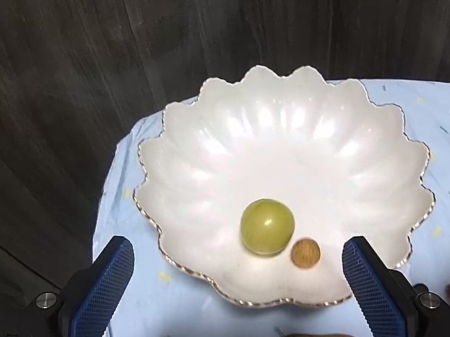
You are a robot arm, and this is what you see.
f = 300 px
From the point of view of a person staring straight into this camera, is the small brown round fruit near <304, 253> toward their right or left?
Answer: left
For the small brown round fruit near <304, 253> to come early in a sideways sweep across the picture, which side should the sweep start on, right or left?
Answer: right
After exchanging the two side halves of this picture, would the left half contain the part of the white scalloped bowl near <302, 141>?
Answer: yes
